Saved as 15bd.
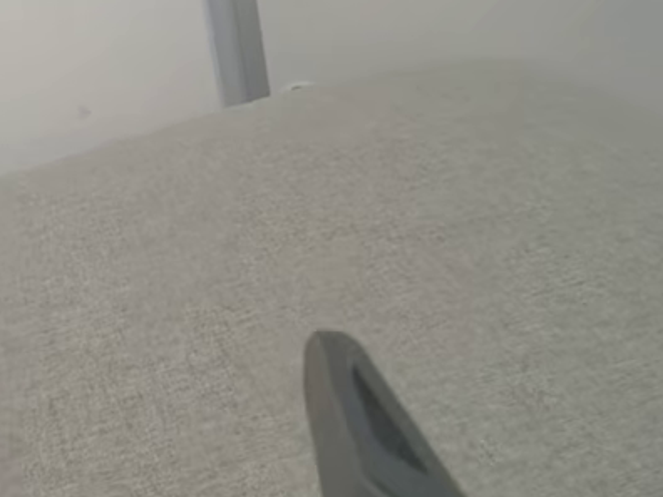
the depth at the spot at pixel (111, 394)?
244 mm
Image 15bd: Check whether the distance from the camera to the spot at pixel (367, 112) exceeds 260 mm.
yes
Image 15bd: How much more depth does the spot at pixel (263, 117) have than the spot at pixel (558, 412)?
165 mm
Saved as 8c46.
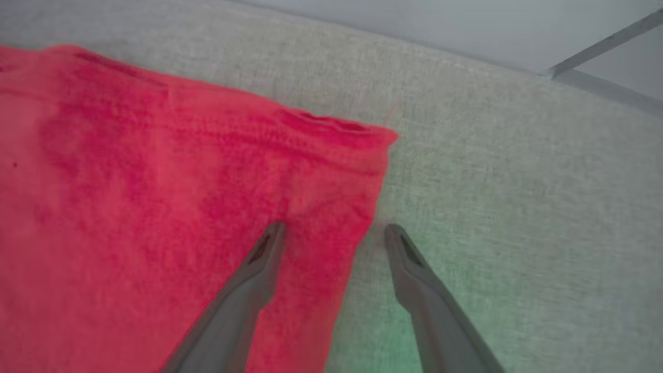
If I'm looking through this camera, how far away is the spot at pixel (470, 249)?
118 mm
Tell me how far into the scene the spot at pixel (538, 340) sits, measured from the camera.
117 mm
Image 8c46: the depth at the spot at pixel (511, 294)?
119 mm
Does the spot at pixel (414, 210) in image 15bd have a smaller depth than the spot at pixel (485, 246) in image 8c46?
no
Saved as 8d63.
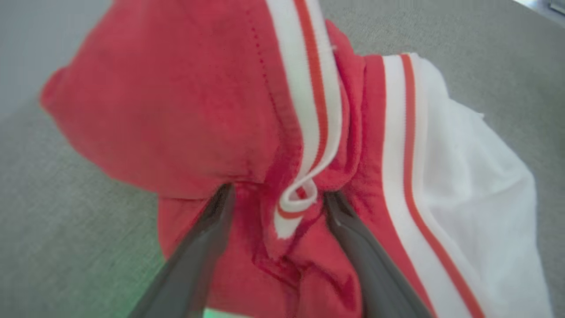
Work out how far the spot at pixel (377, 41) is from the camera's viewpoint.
189 mm
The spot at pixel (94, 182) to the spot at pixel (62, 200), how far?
21 mm
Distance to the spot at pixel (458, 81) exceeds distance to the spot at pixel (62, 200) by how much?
46 mm
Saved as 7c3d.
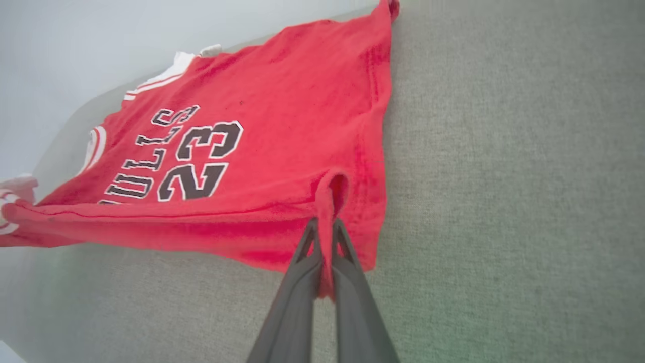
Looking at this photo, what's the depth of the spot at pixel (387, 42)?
214 mm
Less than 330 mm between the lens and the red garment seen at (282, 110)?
yes
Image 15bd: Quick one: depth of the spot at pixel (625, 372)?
250 mm
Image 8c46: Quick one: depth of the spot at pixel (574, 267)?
121 mm
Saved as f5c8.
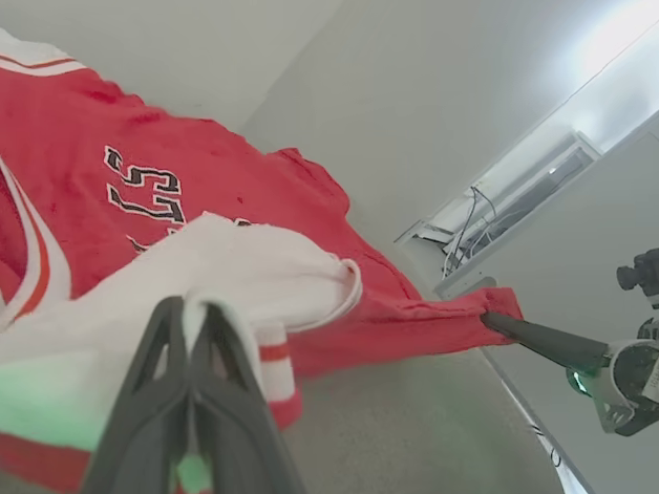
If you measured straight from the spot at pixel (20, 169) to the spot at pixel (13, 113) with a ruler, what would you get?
50 mm
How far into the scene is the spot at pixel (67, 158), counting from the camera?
270 mm
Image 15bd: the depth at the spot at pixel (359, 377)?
102 mm
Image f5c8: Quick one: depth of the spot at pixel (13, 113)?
258 mm
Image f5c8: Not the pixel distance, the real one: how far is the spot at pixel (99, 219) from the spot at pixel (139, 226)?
28 mm
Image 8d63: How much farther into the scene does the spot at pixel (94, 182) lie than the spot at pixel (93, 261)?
21 mm
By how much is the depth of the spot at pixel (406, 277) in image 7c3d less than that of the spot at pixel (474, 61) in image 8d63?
41 mm
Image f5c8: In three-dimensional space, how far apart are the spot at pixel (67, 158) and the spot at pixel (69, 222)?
56 mm
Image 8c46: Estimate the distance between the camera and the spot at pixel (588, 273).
121 mm
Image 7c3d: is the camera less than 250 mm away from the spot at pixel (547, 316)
yes
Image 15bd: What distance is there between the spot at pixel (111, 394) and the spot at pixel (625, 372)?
143 mm
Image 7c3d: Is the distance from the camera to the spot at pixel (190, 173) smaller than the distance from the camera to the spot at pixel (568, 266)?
no
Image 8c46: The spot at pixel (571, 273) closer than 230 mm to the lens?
yes
